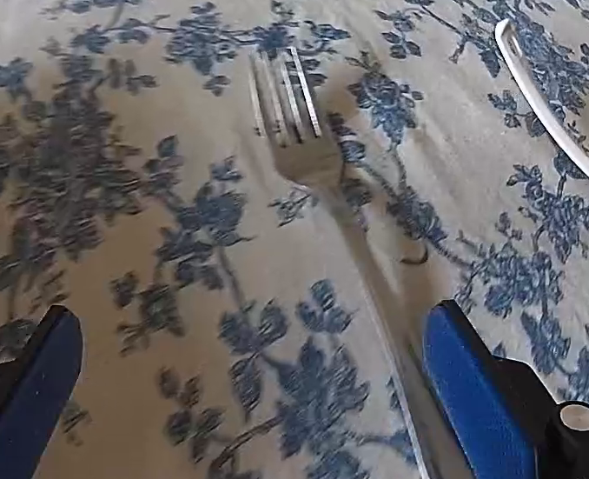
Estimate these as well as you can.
- How far off is the spot at pixel [502, 92] from whoever took this picture?
- approx. 23.1 centimetres
- Please tell me whether the spot at pixel [452, 234] or the spot at pixel [73, 18] is farther from the camera.
- the spot at pixel [73, 18]
- What's the camera's distance to the spot at pixel [118, 445]?
- approx. 15.1 centimetres
- How far into the scene is the spot at pixel [104, 210], counting from the camera?
- approx. 18.7 centimetres
- What distance is the spot at pixel [103, 332] from the camera at?
- approx. 16.7 centimetres
